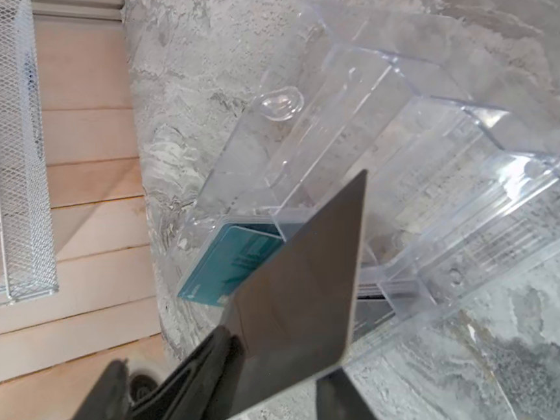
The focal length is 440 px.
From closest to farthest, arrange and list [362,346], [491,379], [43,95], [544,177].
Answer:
[544,177] → [491,379] → [362,346] → [43,95]

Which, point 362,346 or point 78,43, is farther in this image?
point 78,43

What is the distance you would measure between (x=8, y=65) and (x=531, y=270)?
18.73 inches

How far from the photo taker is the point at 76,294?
0.57m

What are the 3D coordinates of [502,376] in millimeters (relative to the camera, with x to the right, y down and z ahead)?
(101, 70, 235)

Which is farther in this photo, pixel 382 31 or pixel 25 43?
pixel 25 43

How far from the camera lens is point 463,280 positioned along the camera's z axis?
239 millimetres

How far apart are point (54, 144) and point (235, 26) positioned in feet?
1.13

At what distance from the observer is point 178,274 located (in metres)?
0.51

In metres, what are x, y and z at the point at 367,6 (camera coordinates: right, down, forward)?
(0.051, -0.114, 0.252)

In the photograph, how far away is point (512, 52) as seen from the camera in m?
0.20

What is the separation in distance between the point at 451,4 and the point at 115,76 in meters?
0.52

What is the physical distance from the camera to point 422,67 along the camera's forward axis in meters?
0.23

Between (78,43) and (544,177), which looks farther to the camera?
(78,43)

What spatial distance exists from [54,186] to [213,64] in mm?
311

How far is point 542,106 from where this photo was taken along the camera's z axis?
0.647 ft

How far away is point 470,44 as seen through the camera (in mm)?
213

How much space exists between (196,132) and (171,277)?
0.597ft

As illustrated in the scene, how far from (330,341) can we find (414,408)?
208 mm

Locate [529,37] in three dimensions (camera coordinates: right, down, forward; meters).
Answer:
(0.106, -0.071, 0.195)

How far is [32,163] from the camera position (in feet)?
1.42

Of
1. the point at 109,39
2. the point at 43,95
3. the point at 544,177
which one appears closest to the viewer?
the point at 544,177

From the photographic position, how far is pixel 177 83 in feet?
1.49
